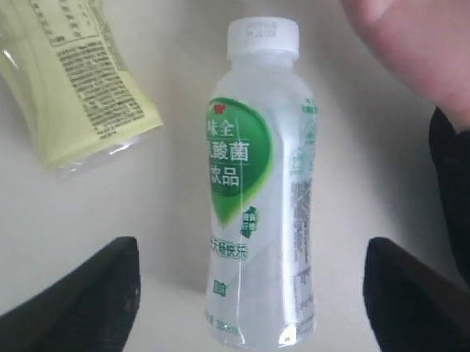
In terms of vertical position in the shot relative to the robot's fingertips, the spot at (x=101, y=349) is further down.
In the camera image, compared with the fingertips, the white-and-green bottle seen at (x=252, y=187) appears higher.
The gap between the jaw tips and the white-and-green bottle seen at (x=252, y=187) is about 8.5 centimetres.
